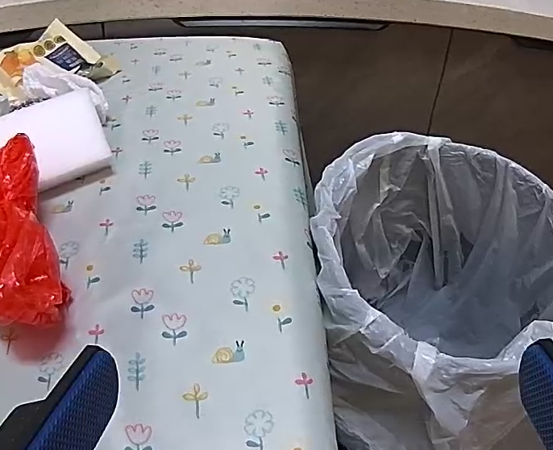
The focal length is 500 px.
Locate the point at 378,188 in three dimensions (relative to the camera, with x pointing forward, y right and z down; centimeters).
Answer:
(46.1, 9.5, -3.4)

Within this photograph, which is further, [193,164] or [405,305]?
[405,305]

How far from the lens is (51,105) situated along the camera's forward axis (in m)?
0.388

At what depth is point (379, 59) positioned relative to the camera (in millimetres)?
696

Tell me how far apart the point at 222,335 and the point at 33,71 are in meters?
0.348

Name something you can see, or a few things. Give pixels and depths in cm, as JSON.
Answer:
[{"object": "bin", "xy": [459, 283], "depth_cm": 54.9}]

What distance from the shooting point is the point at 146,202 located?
0.392 meters

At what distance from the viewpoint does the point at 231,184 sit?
409 mm

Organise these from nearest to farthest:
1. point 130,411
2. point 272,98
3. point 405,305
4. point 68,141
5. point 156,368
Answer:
point 130,411, point 156,368, point 68,141, point 272,98, point 405,305

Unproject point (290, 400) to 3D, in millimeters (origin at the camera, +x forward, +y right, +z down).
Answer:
(274, 7, 100)

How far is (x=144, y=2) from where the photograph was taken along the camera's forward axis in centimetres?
60.4

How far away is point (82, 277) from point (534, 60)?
2.387 ft

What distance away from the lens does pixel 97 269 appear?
34.1 cm

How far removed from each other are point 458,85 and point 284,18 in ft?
0.987

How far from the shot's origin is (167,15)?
61.9cm

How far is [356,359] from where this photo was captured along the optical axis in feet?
1.098

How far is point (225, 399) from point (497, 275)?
34.3 cm

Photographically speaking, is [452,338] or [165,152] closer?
[165,152]
